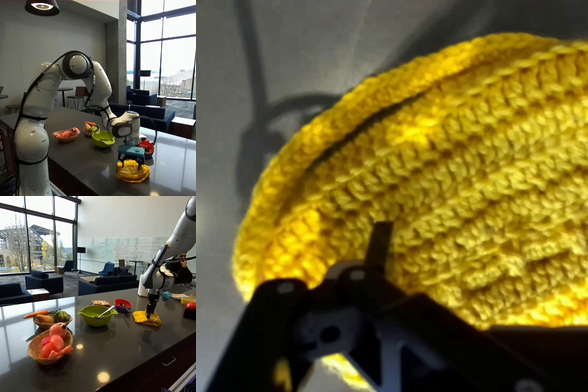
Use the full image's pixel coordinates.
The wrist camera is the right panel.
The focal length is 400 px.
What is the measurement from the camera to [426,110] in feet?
0.474

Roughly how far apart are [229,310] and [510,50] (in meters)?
0.196

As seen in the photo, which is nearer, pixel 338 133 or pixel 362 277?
pixel 362 277

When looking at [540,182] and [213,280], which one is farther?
[213,280]

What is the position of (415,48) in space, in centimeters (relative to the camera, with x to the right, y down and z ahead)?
(1.0, -6.4, 17.4)

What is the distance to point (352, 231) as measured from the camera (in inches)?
6.16

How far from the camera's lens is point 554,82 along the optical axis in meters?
0.136

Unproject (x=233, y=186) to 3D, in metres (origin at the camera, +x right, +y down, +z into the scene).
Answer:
(-0.077, -0.005, 0.205)

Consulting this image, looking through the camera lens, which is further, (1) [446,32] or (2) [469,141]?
(1) [446,32]

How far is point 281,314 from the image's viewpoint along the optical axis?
0.326 feet

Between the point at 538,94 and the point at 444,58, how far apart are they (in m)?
0.036

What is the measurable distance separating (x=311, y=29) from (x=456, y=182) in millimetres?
92

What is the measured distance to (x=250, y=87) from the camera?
18.7cm

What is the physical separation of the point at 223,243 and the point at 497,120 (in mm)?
153

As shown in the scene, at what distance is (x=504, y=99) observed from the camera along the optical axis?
13.9cm

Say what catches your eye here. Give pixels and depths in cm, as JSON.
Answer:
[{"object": "folded yellow knitted towel", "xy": [495, 164], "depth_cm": 14.5}]

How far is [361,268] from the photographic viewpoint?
119 mm

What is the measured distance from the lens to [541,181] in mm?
146
